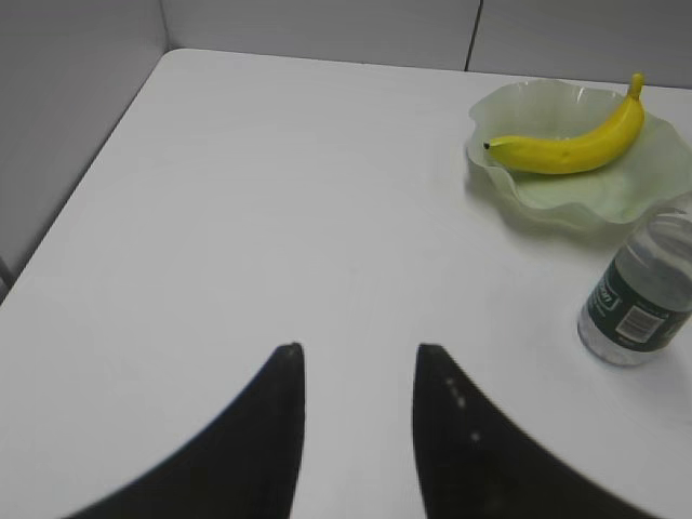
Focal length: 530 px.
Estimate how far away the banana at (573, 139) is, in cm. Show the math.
Physical size: about 15.1 cm
Endpoints: (511, 168), (642, 108)
Apparent size = sqrt((642 - 511)^2 + (168 - 108)^2) = 144 px
Distance = focal length * physical size / apparent size = 530 * 15.1 / 144 = 55.6 cm
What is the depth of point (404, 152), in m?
0.573
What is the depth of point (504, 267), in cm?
46.5
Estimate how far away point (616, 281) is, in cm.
36.5
